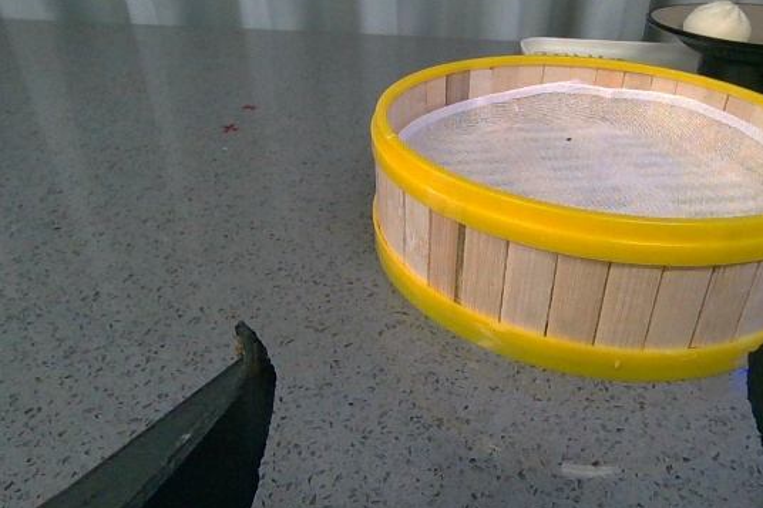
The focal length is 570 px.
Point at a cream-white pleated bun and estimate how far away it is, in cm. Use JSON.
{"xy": [719, 19], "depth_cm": 47.0}
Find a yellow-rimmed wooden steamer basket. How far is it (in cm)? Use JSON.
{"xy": [564, 289], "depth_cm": 19.4}
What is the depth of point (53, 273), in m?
0.25
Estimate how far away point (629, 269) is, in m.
0.18
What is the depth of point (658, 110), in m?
0.35
